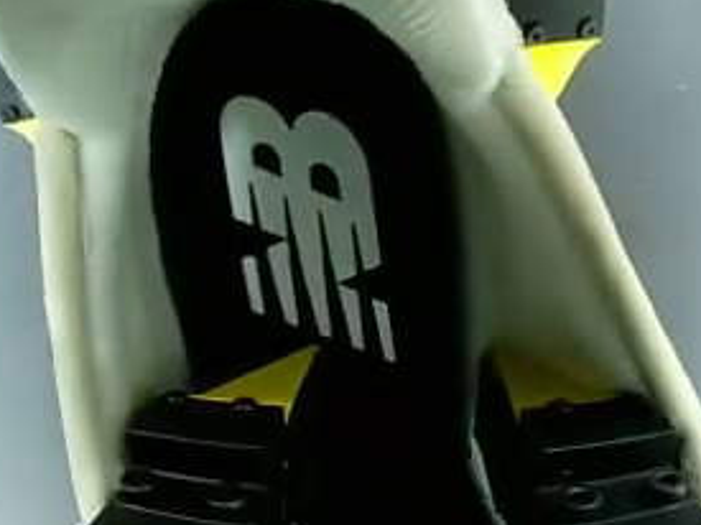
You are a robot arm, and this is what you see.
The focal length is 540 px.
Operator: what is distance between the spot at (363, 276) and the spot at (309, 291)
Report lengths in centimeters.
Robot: Approximately 1.2 centimeters.
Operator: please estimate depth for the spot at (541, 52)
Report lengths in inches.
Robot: Approximately 3.3 inches.
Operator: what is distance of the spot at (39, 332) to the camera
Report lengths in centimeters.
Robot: Approximately 15.4 centimeters.
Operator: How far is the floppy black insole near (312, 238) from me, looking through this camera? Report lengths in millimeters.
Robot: Approximately 111 millimeters.
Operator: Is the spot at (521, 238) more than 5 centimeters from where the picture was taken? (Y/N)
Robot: Y.
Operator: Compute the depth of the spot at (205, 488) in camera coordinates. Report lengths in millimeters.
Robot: Approximately 74 millimeters.
